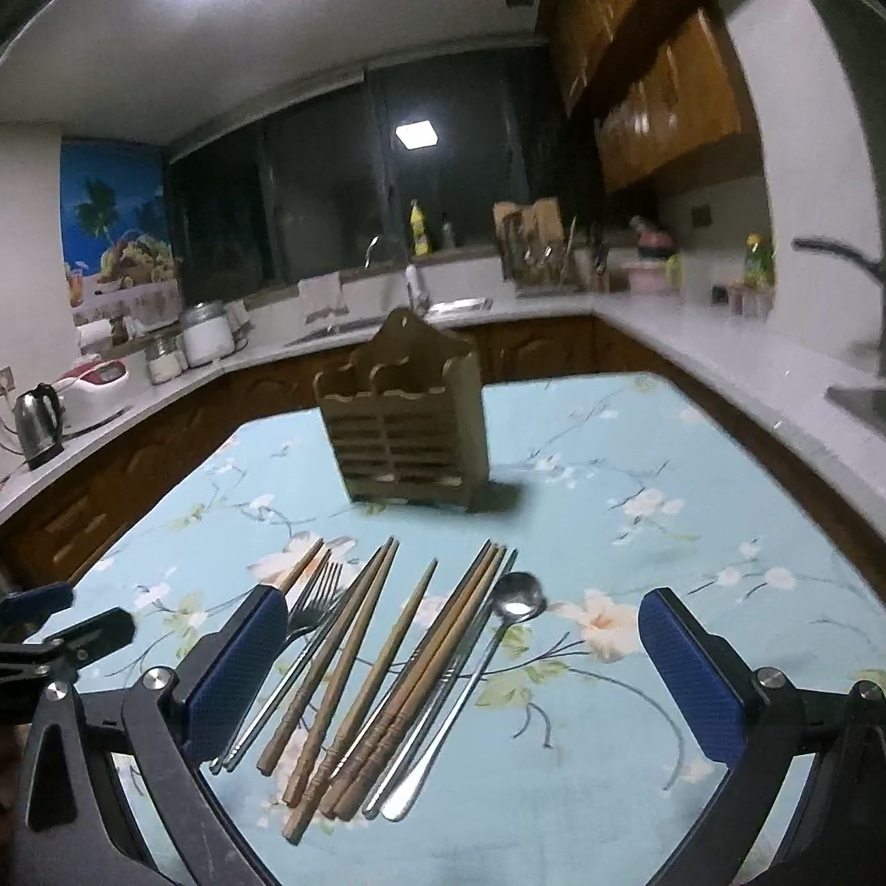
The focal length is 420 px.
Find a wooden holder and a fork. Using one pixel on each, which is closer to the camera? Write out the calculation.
Wooden holder: pixel (401, 410), depth ≈ 36.0 cm
Fork: pixel (317, 598), depth ≈ 30.5 cm
Comparison: 30.5 < 36.0
Closer: fork
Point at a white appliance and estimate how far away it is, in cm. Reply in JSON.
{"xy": [102, 398], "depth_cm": 96.2}
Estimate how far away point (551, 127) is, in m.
1.514
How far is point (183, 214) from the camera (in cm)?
177.9
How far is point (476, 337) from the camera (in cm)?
135.7
